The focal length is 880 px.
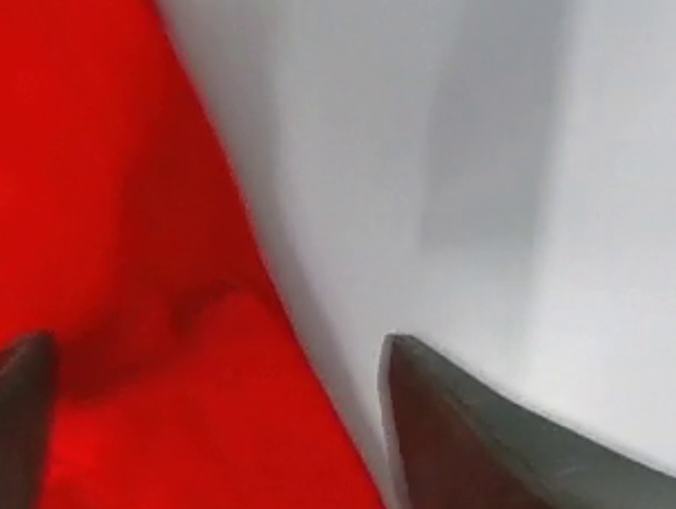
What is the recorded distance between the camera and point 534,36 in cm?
15.8

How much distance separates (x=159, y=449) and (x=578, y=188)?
0.105 m

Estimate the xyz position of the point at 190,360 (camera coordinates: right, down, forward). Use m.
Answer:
(-0.032, 0.023, 0.187)

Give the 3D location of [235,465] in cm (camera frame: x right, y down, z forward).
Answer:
(-2.3, 4.7, 19.5)

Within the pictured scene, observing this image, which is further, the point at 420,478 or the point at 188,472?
the point at 188,472

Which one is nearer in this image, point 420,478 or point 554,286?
point 420,478

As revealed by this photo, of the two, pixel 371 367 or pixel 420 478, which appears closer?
pixel 420 478

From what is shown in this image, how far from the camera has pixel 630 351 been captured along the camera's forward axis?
0.181 metres

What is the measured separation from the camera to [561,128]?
0.164 metres

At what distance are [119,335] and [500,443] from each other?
0.112 metres

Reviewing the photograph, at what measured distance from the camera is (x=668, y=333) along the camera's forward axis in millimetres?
178

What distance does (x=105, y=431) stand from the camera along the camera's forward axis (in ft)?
0.633

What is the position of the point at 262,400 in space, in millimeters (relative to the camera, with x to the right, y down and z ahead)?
(-17, 31, 189)

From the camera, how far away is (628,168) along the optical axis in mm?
166

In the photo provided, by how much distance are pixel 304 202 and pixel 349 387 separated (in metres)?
0.044

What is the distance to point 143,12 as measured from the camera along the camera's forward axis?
0.162 metres

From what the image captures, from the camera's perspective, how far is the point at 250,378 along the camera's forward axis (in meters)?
0.188

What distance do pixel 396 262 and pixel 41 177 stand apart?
0.075 m

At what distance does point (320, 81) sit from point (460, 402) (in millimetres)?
80

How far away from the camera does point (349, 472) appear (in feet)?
0.634
